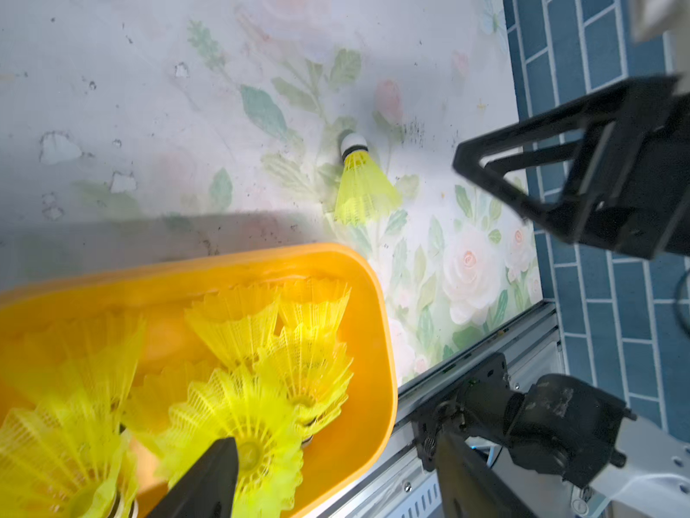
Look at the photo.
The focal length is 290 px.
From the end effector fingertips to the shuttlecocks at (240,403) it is 3.8 in.
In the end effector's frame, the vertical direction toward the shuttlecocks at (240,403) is down.
